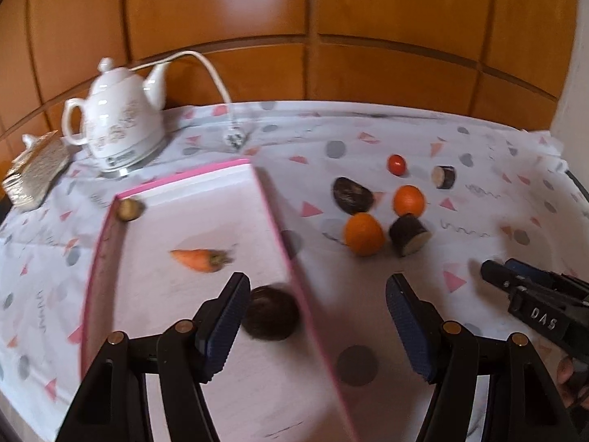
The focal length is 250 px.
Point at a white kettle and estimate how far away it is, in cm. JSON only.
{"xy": [123, 130], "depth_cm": 28.8}
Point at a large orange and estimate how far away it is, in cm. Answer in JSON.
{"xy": [363, 233], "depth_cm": 21.7}
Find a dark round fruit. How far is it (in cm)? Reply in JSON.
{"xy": [272, 316], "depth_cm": 15.7}
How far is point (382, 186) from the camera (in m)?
0.320
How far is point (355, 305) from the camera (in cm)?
19.2
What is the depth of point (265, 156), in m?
0.342
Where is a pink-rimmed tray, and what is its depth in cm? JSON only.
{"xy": [274, 399], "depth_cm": 13.2}
